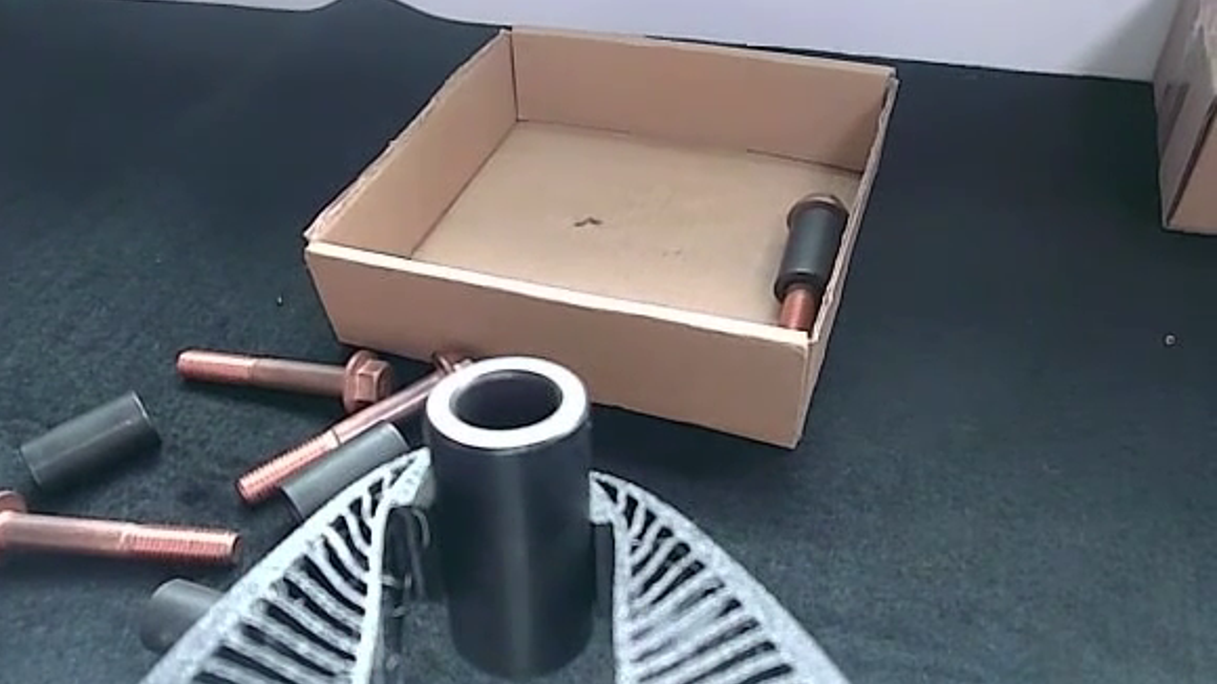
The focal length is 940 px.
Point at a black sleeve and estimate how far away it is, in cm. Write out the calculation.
Location: (508, 561)
Opposite edges: (503, 357), (518, 678)
Size in the image = sqrt((518 - 503)^2 + (678 - 357)^2) = 321 px
Actual size ≈ 4.2 cm
Depth = focal length * actual size / size in the image = 940 * 4.2 / 321 = 12.3 cm
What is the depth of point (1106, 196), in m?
0.358
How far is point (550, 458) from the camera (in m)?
0.111
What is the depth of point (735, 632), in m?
0.100
